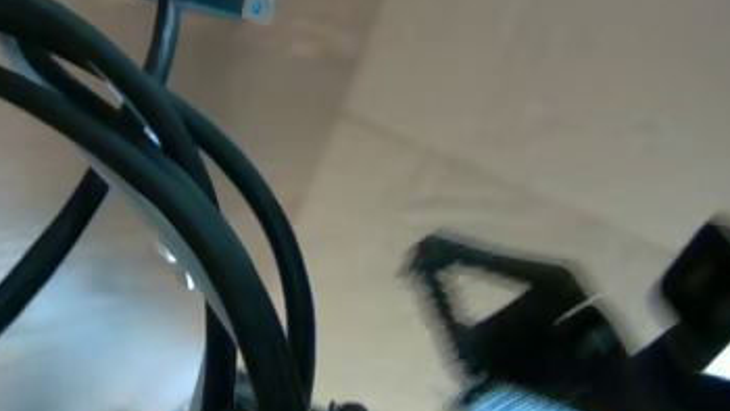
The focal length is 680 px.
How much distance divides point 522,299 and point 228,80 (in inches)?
14.33

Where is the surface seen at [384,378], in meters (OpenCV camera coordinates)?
(0.025, 0.243, 0.960)

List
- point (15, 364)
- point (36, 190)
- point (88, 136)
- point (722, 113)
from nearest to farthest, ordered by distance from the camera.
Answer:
1. point (88, 136)
2. point (36, 190)
3. point (15, 364)
4. point (722, 113)

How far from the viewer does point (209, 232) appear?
8.9 centimetres

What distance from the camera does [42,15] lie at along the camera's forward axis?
0.294 feet

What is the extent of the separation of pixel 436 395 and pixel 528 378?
2.218 feet

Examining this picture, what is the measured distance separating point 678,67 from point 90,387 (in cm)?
72.7

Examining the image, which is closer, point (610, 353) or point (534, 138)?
point (610, 353)

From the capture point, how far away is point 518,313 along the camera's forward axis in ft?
0.939

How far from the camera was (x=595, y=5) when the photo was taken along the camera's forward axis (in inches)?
33.06

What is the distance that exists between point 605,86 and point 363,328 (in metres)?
0.445

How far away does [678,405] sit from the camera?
256 millimetres

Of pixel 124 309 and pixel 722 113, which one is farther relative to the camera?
pixel 722 113

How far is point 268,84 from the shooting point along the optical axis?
655 millimetres

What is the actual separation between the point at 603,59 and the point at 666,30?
0.073m

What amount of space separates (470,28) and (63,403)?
2.114ft

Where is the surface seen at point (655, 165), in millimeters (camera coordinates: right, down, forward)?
(343, -47, 844)

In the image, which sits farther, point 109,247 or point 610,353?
point 109,247

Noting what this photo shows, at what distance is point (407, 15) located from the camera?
89.7cm

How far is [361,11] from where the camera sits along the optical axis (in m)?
0.839

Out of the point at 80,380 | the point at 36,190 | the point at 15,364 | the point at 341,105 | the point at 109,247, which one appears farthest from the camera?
the point at 341,105

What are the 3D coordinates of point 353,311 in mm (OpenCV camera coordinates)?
(-19, 150, 961)

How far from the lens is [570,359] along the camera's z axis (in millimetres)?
292
